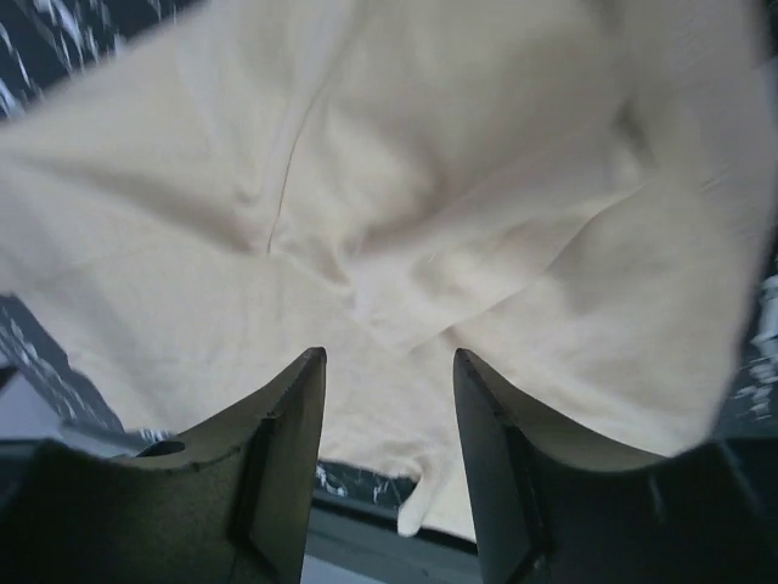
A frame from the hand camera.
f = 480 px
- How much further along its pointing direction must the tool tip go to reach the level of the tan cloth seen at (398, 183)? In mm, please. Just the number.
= 104
